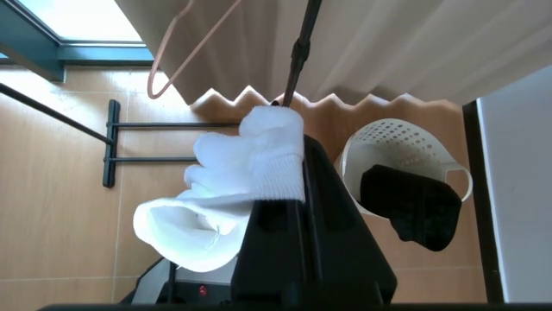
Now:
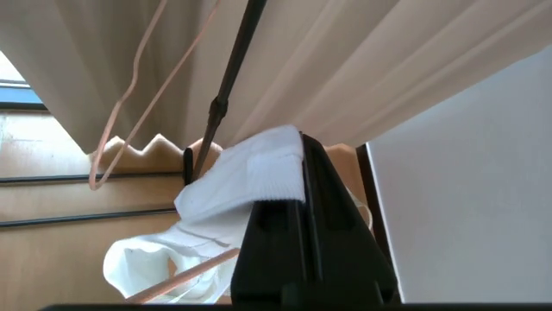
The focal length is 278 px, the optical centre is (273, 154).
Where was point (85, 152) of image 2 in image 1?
[187, 103]
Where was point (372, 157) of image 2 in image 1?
[482, 117]
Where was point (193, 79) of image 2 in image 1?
[279, 25]
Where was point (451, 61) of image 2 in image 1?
out of view
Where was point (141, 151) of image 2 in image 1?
[232, 102]
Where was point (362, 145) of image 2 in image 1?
[471, 102]
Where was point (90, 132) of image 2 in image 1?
[191, 84]
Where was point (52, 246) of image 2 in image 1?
[165, 180]
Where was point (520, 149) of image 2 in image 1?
out of view
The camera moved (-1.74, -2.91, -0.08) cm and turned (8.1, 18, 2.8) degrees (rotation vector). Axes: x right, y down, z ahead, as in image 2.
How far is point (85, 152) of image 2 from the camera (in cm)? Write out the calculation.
In image 1: (187, 103)
Lens distortion: small
With the camera's turn undone = (187, 103) rotated by (-8.1, -18, -2.8) degrees = (77, 145)
Disparity in x = 77 - 85 = -8 px, too small to triangulate
Depth ≈ 110.0 cm
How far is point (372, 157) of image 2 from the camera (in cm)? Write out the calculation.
In image 1: (482, 117)
Lens distortion: small
With the camera's turn undone = (482, 117) rotated by (-8.1, -18, -2.8) degrees = (366, 153)
Disparity in x = 366 - 372 = -6 px, too small to triangulate
Depth ≈ 155.6 cm
